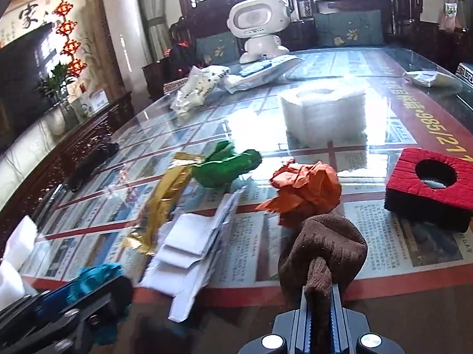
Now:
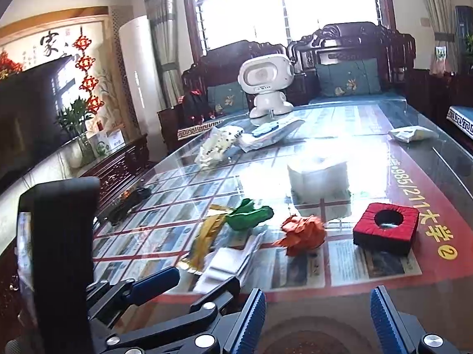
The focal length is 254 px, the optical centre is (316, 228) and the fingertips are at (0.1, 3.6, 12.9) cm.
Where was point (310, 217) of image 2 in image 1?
[317, 165]
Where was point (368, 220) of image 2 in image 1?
[408, 174]
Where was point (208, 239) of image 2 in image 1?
[165, 202]
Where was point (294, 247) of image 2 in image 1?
[292, 211]
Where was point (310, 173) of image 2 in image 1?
[314, 106]
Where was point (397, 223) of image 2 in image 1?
[447, 182]
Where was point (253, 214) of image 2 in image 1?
[230, 162]
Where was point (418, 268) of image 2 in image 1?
out of view
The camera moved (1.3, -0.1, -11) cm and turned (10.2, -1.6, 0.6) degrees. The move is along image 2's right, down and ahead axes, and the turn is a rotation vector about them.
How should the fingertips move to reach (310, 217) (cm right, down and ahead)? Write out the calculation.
In image 1: (317, 165)
Lens distortion: small
Without the rotation = (317, 165) rotated by (-10.2, 1.6, -0.6) degrees = (324, 211)
Shift in x = 324 − 310 = 14 px
Pixels from centre = 324 − 316 = 8 px
Depth = (focal length × move right − pixels from centre × move ahead) ÷ shift = (254 × 1.3 − 8 × (-11)) ÷ 14 = (330.2 − (-88)) ÷ 14 = 418.2 ÷ 14 = 29.9 cm
Right of the camera = (x − centre x) × depth ÷ focal length = (310 − 316) × 29.9 ÷ 254 = -0.7 cm
Down from the camera = (y − centre y) × depth ÷ focal length = (217 − 228) × 29.9 ÷ 254 = -1.3 cm
From the fingertips = (right, down, depth) − fingertips = (-0.7, -1.3, 29.9) − (0.1, 3.6, 12.9) = (-0.8, -4.9, 17.0) cm
Between the fingers? no
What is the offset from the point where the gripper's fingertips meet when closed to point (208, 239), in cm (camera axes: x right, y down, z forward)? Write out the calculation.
In image 1: (165, 202)
Lens distortion: too large to triangulate
Depth by eye ≈ 31.4 cm
Right of the camera ≈ -14.3 cm
Down from the camera ≈ 1.5 cm
From the fingertips = (right, down, depth) − fingertips = (-14.3, 1.5, 31.4) − (0.1, 3.6, 12.9) = (-14.4, -2.1, 18.5) cm
Between the fingers? no
